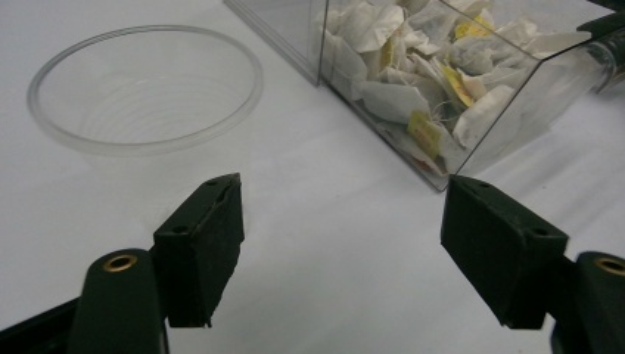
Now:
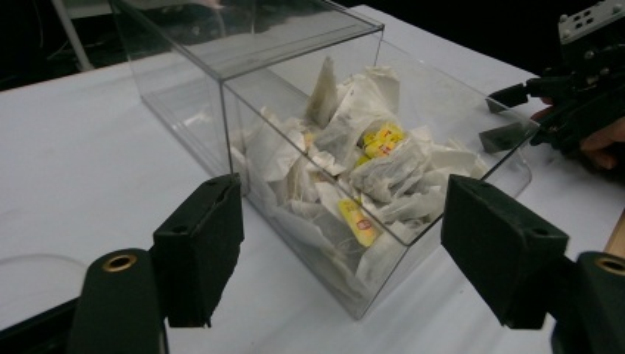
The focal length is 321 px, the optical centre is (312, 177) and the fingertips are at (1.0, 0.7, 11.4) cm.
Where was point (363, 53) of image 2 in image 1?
out of view
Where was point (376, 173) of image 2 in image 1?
[476, 47]
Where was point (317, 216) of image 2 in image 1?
[414, 82]
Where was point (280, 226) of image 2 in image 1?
[364, 108]
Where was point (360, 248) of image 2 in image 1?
[456, 113]
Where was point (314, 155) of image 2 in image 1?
[409, 33]
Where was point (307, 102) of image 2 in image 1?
out of view
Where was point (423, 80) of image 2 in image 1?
out of view
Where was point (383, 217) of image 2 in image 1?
[485, 81]
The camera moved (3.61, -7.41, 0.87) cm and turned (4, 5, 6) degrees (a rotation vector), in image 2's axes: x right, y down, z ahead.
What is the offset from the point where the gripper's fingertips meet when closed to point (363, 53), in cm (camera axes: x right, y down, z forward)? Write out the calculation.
Match in image 1: out of view, so can't triangulate
Estimated depth ≈ 26.5 cm
Right of the camera = (x − centre x) × depth ÷ focal length = (363 − 312) × 26.5 ÷ 321 = 4.2 cm
Down from the camera = (y − centre y) × depth ÷ focal length = (53 − 177) × 26.5 ÷ 321 = -10.2 cm
Offset = (right, down, depth) − fingertips = (4.2, -10.2, 26.5) − (1.0, 0.7, 11.4) = (3.2, -10.9, 15.1) cm
Would closing now pinch that exact spot? no
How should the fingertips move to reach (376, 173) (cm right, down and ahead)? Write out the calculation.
Match in image 1: (476, 47)
Lens distortion: small
Without the rotation = (476, 47) rotated by (-4, -5, -6) degrees = (426, 63)
Shift in y = 63 − 173 = -110 px
Pixels from centre = 63 − 177 = -114 px
Depth = (focal length × move down − pixels from centre × move ahead) ÷ shift = (321 × (-7.41) − (-114) × 0.87) ÷ (-110) = (-2378.61 − (-99.18)) ÷ (-110) = -2279.43 ÷ (-110) = 20.7 cm
Right of the camera = (x − centre x) × depth ÷ focal length = (376 − 312) × 20.7 ÷ 321 = 4.1 cm
Down from the camera = (y − centre y) × depth ÷ focal length = (173 − 177) × 20.7 ÷ 321 = -0.3 cm
Offset = (right, down, depth) − fingertips = (4.1, -0.3, 20.7) − (1.0, 0.7, 11.4) = (3.1, -1.0, 9.3) cm
Would closing now pinch that exact spot? no
